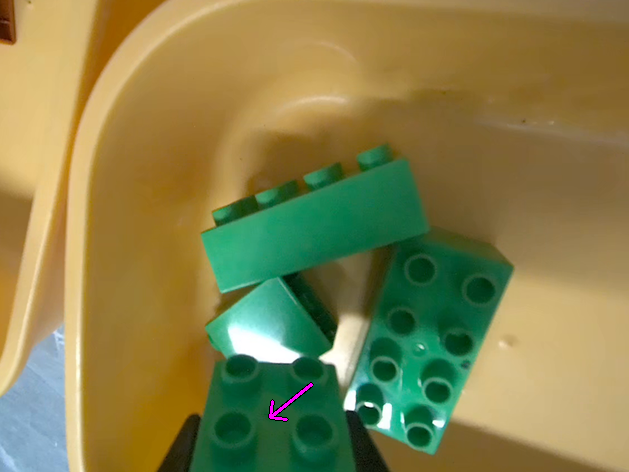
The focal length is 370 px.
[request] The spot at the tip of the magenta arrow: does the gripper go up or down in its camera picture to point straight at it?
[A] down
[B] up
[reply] [B]
